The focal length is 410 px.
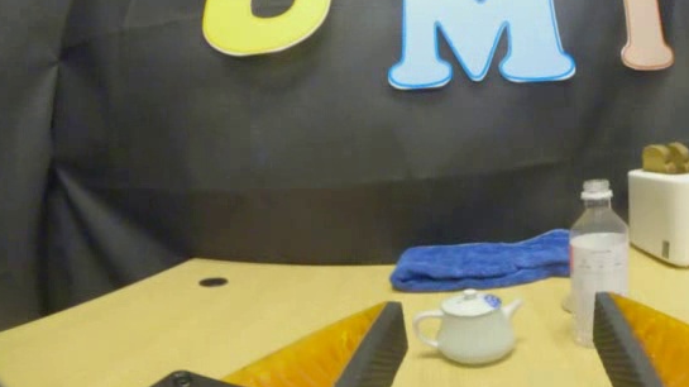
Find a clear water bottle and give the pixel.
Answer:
[596, 262]

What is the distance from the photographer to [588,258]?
33.6 centimetres

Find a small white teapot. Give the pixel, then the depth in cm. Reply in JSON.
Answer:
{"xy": [470, 329], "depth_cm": 37.6}

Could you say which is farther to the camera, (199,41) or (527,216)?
(199,41)

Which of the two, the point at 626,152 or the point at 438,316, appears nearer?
the point at 438,316

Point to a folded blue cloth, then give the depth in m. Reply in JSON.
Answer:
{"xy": [482, 262], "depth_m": 0.644}

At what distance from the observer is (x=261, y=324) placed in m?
0.55

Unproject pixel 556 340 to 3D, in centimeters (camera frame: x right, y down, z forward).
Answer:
(22.2, 20.4, 39.2)

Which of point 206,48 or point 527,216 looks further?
point 206,48

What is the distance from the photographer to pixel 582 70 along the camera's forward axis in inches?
26.92

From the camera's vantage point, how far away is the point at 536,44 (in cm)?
69.3

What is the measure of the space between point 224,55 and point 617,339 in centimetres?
90.5

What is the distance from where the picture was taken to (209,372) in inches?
16.07

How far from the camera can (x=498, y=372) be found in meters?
0.36

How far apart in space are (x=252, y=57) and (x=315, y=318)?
1.956 feet

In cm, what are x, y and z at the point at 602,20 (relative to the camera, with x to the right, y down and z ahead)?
(53.6, -42.3, 66.1)

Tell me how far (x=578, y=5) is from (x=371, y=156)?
58.4 centimetres

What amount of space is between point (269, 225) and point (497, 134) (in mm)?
514

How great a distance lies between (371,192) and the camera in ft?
2.60

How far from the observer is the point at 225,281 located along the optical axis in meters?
0.76
